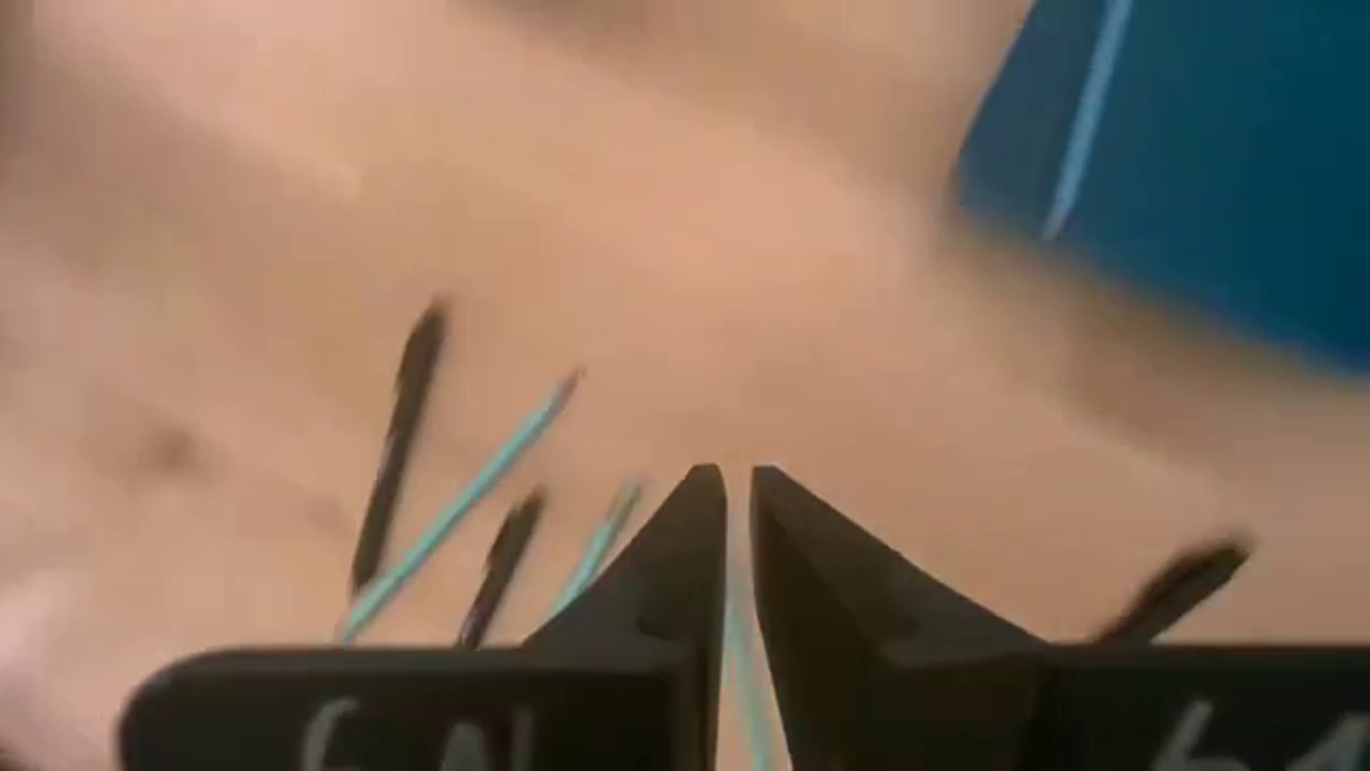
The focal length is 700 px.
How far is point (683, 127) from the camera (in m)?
0.283
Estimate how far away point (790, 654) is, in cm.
8.6
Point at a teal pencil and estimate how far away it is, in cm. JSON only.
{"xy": [388, 585], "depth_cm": 33.4}
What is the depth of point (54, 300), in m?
0.352
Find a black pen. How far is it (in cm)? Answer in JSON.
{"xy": [431, 330], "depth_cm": 31.2}
